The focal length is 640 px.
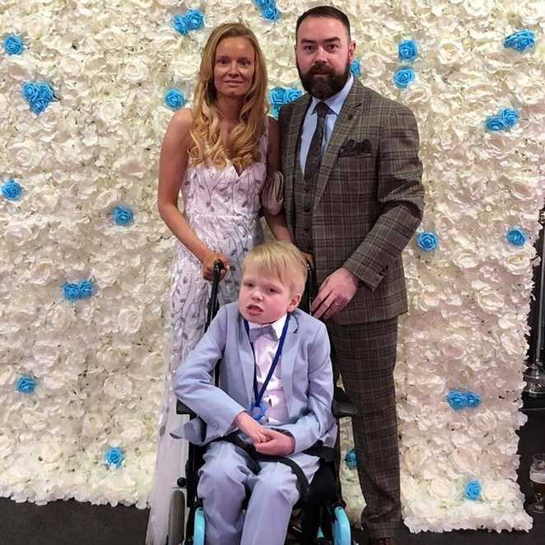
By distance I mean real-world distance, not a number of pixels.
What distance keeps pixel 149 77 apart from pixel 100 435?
6.15 feet

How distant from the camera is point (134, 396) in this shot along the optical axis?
337 cm

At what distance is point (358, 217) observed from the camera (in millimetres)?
2592

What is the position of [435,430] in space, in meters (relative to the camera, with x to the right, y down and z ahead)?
(0.84, 0.82, 3.30)

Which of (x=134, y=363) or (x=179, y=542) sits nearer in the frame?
(x=179, y=542)

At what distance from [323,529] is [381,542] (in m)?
0.88

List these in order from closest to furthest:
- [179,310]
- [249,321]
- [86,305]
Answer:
1. [249,321]
2. [179,310]
3. [86,305]

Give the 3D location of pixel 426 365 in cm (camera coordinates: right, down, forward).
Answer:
(78, 48, 325)

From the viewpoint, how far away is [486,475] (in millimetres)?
3312

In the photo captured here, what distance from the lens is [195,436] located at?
2178 mm

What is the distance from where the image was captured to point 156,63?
3.09 metres

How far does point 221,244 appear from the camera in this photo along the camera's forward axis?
264 centimetres

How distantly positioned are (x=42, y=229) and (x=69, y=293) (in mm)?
352

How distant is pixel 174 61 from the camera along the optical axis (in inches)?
121

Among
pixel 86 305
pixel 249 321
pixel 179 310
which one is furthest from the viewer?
pixel 86 305

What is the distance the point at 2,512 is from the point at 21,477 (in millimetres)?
207

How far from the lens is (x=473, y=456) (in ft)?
10.8

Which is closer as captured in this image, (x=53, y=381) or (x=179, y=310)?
(x=179, y=310)

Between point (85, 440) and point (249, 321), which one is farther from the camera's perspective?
point (85, 440)

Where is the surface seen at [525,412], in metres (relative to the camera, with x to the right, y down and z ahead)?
(1.69, 0.93, 4.25)

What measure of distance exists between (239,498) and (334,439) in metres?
0.41

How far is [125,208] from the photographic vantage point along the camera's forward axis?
319 centimetres

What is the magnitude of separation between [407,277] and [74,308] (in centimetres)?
171
